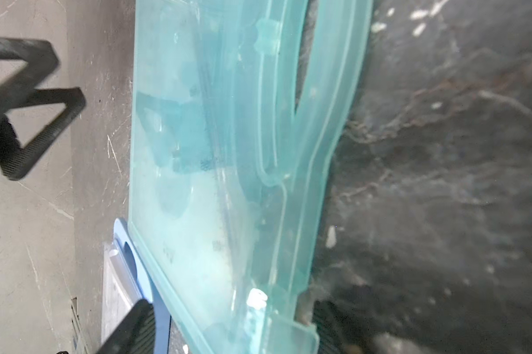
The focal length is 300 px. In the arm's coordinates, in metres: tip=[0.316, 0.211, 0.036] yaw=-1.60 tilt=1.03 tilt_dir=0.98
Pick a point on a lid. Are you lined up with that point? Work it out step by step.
Lid: pixel (245, 278)
Where the gripper would land if it went straight down: (286, 294)
Error right in the image ≈ -0.028 m
Error up in the image ≈ -0.005 m, after correcting for the viewing angle (in raw pixels, the point is above the landing spot)
Image right, in the arm's axes = (cos(yaw), sin(yaw)) = (cos(-1.60), sin(-1.60)) = (-0.029, -1.000)
Image up, in the arm's axes = (-sin(yaw), cos(yaw)) = (1.000, -0.029)
Move = error right × image right + error up × image up = -0.028 × (-0.029, -1.000) + (-0.005) × (1.000, -0.029) = (-0.004, 0.028) m
Goal = tip + move = (0.316, 0.211) + (-0.004, 0.028) = (0.312, 0.239) m
Distance to move = √((-0.004)² + 0.028²) = 0.028 m
Lined up (within 0.02 m)? 0.028 ≥ 0.02, so no
